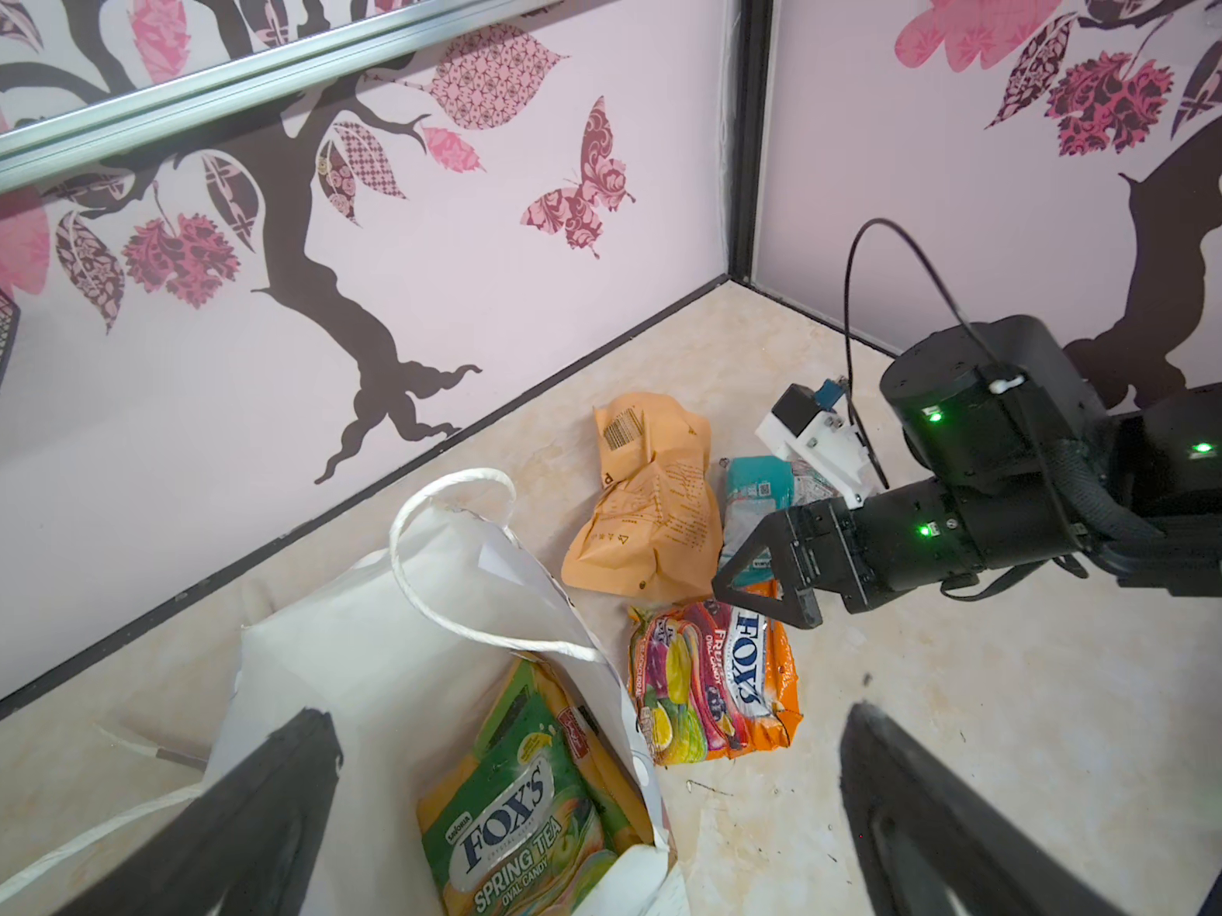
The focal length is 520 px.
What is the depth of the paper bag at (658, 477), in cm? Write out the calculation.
Actual size ~ 21.2 cm
Opposite edges: (633, 597), (675, 401)
Size in the image = sqrt((675 - 633)**2 + (597 - 401)**2) = 200 px
Distance from the camera = focal length * actual size / size in the image = 520 * 21.2 / 200 = 55.1 cm
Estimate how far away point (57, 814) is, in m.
0.471
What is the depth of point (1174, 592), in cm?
22.4
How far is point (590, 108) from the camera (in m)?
0.653
